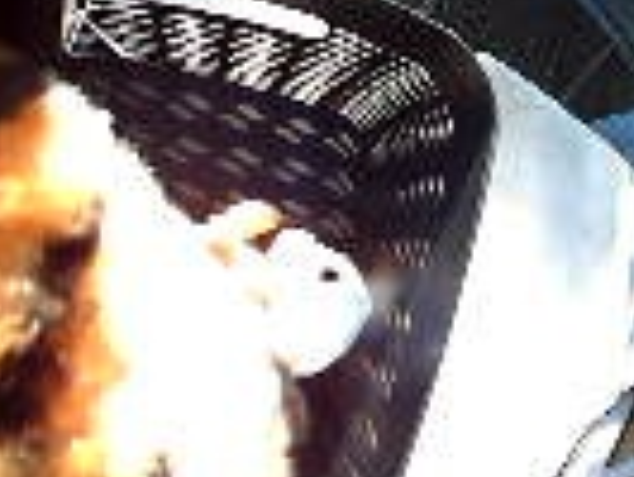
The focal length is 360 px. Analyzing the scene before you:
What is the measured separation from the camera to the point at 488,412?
1.223 ft

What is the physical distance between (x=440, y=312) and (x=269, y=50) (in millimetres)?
193

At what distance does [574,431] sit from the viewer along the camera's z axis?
433 mm

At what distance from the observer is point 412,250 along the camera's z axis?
218 mm

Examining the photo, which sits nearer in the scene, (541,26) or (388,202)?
(388,202)

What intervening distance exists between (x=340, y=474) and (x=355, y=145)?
262mm

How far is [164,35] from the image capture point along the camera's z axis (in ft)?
0.69

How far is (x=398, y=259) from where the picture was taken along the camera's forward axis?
230 millimetres

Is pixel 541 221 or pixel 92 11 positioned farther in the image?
pixel 541 221

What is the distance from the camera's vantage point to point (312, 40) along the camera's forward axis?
20.1cm

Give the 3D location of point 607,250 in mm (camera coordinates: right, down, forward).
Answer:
(413, 12, 417)

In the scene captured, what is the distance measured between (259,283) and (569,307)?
409mm

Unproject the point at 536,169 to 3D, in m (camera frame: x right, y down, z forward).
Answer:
(0.252, -0.083, 0.369)

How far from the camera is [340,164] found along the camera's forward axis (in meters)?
0.30

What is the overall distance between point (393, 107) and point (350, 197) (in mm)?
86

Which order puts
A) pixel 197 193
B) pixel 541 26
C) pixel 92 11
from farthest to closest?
pixel 541 26
pixel 197 193
pixel 92 11

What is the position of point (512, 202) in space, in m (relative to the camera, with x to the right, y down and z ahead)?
(0.213, -0.041, 0.359)

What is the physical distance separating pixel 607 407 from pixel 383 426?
1.779 feet

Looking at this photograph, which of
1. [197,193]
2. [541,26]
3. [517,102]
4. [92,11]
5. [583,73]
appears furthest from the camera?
[541,26]

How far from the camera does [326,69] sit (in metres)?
0.23

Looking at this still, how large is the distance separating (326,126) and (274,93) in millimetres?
50

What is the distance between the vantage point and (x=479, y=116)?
18.1 centimetres

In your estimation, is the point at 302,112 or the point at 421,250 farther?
the point at 302,112
